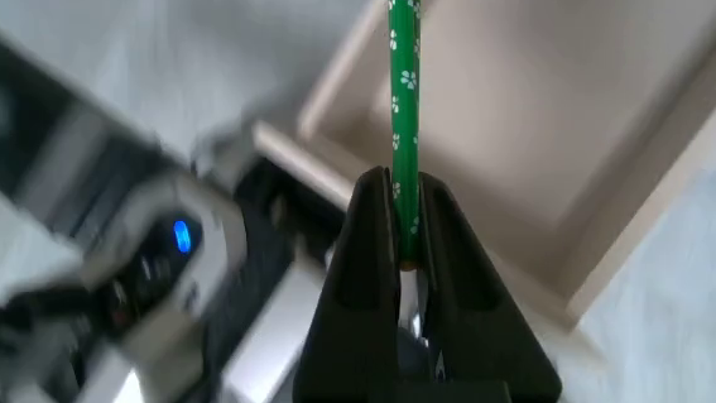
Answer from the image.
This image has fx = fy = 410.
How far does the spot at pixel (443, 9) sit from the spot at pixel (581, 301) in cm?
Approx. 38.6 cm
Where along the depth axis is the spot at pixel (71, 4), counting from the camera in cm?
Approx. 115.4 cm
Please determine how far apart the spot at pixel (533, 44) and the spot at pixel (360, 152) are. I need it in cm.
Approx. 25.8 cm
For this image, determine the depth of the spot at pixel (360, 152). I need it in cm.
Approx. 56.2 cm
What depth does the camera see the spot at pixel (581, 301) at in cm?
Approx. 38.9 cm
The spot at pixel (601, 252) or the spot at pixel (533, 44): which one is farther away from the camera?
The spot at pixel (533, 44)
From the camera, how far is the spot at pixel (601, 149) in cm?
Approx. 49.6 cm
